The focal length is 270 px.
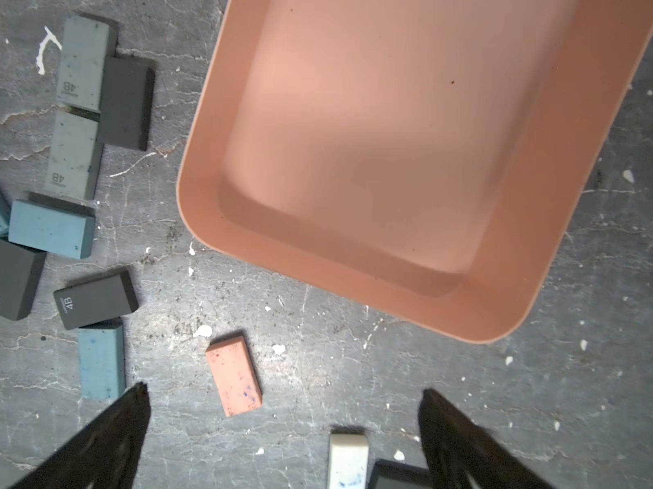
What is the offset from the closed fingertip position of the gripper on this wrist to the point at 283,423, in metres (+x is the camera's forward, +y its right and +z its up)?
(0.095, -0.018, -0.066)

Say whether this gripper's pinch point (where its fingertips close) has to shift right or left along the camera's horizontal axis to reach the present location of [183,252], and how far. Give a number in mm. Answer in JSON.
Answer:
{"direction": "left", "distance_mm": 80}

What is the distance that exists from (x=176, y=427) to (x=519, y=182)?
0.267 metres

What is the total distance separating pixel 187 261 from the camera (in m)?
0.167

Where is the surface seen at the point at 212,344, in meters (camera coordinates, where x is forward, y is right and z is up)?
(0.175, -0.078, -0.063)

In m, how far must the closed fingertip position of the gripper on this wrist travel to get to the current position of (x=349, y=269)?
0.098

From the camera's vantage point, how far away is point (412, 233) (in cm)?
18.6

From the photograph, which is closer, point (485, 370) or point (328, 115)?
point (328, 115)

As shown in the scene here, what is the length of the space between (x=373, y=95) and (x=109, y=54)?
0.155 meters

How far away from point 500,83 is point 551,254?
0.328 feet

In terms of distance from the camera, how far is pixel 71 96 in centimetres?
13.8

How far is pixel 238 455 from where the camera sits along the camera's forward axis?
0.187m

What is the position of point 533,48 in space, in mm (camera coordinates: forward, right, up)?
(184, 121, 109)

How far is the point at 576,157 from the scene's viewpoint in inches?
6.29

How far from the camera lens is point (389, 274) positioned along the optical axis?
0.612ft

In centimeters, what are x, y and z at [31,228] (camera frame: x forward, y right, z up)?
(14.1, -17.7, 0.9)

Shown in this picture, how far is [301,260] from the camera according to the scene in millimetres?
172

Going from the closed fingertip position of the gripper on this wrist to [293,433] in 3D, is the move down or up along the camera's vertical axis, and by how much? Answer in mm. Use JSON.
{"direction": "down", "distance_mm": 73}

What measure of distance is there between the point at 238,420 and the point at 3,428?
0.163 meters

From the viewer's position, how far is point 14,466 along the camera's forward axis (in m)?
0.163

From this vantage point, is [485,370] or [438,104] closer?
[438,104]

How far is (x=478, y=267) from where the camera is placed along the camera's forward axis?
0.189m

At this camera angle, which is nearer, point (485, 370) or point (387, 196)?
point (387, 196)

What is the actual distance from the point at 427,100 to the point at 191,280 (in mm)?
181

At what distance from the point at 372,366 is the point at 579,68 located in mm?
204
